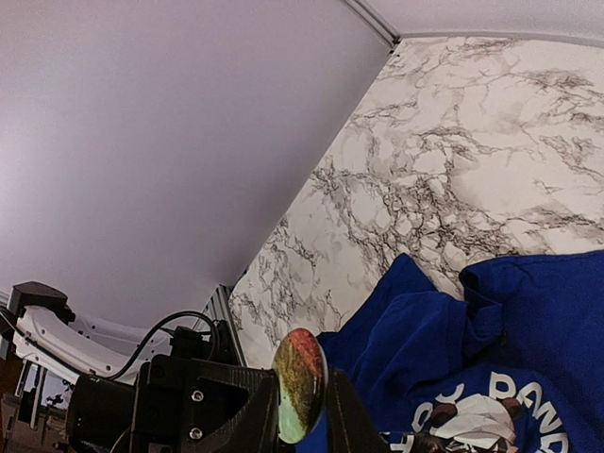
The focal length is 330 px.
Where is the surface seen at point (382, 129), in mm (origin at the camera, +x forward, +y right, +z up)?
(529, 151, 162)

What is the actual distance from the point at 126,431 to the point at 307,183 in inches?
21.46

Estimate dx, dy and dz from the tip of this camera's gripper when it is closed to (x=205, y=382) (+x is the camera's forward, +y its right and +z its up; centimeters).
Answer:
(6.4, -4.9, -3.4)

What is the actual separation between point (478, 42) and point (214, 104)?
19.67 inches

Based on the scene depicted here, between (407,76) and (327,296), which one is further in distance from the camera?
(407,76)

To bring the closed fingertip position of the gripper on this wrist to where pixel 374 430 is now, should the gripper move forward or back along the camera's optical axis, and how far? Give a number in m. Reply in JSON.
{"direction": "back", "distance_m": 0.031}

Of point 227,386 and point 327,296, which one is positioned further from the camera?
point 327,296

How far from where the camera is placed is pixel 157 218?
0.661 meters

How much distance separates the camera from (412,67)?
525 millimetres

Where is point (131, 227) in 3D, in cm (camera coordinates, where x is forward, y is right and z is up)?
(64.8, -35.4, -0.7)

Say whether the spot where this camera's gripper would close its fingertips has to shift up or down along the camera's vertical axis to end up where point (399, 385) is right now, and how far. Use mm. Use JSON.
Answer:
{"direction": "down", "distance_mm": 72}

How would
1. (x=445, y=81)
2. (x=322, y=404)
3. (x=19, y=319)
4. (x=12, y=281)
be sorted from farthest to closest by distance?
(x=12, y=281), (x=445, y=81), (x=19, y=319), (x=322, y=404)

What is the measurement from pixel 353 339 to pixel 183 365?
26.1cm

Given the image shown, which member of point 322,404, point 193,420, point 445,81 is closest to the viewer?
point 322,404

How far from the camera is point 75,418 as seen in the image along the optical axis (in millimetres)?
174

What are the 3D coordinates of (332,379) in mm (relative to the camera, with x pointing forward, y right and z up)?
(85, 11, -44)

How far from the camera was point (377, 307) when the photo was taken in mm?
380

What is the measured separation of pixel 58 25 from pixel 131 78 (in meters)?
0.197

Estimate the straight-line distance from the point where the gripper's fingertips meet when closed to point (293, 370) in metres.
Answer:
0.007

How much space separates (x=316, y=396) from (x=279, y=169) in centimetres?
64.9

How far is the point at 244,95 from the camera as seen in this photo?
24.43 inches

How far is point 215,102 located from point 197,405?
57.9 centimetres

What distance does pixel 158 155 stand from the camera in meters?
0.609

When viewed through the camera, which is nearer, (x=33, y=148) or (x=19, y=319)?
(x=19, y=319)

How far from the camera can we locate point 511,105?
1.085 feet

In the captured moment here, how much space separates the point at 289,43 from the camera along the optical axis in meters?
0.604

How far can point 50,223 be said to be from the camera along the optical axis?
574mm
